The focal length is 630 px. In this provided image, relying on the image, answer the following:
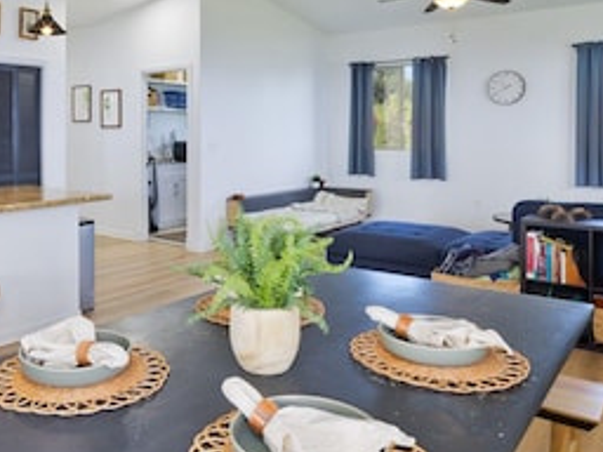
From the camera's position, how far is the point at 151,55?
6698 millimetres

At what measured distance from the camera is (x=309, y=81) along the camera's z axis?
26.9ft

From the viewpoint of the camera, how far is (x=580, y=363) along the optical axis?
3946 mm

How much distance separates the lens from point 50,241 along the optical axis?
12.6ft

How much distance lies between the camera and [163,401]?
1264 mm

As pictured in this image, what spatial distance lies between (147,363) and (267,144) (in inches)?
243

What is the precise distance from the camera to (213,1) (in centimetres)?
638

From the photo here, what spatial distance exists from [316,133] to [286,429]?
759 cm

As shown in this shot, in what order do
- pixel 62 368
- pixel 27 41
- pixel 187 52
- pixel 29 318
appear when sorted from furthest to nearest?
pixel 187 52, pixel 27 41, pixel 29 318, pixel 62 368

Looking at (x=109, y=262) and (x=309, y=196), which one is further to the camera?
(x=309, y=196)

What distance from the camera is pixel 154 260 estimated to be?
20.3 ft

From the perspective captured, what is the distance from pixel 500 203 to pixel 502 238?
219 centimetres

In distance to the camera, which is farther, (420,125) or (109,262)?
(420,125)

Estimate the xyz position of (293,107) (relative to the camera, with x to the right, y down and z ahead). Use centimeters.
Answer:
(-14, -153, 790)

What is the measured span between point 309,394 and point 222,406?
0.18m

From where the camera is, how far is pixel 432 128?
7698 millimetres

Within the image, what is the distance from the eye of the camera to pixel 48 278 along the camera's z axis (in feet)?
12.6

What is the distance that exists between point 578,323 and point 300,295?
960 millimetres

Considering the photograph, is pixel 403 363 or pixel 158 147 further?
pixel 158 147

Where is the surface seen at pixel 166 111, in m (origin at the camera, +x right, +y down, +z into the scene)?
(-1.90, -1.59, 8.37)

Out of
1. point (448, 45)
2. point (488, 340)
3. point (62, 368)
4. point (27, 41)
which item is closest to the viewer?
point (62, 368)

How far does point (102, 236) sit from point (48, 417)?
659 cm

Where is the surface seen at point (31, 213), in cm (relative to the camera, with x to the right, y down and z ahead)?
(-167, -8, 368)
